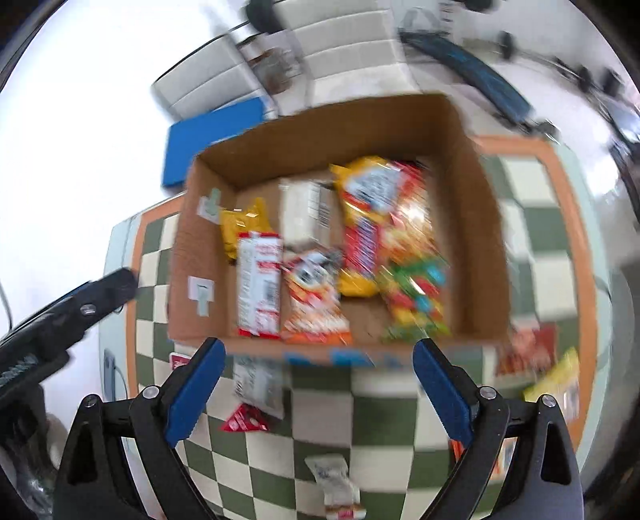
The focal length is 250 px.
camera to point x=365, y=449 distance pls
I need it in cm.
It's roughly 23.8 cm from the lens.
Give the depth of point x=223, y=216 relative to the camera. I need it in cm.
31.4 cm from the camera.
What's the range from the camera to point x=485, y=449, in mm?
Looks like 41 mm.
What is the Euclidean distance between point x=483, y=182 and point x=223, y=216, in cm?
31.2 cm or so.
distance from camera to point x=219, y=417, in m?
Its depth is about 0.314 m.
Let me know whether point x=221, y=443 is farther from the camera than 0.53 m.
Nope.
